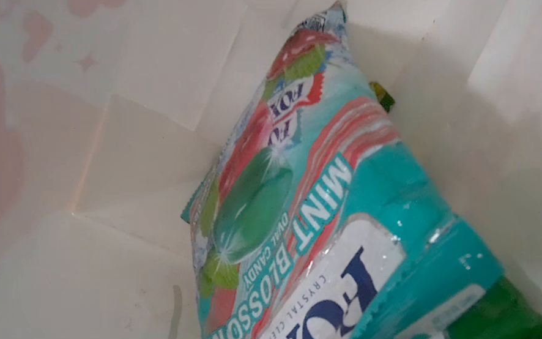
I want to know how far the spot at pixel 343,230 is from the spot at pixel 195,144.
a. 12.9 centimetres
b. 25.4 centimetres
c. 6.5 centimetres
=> a
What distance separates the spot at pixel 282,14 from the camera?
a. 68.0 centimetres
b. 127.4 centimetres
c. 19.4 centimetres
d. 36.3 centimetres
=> c
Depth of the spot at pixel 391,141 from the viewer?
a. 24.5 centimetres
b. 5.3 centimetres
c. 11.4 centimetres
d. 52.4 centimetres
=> c
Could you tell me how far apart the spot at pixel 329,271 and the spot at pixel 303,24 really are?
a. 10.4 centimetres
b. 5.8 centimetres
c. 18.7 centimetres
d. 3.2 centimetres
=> a
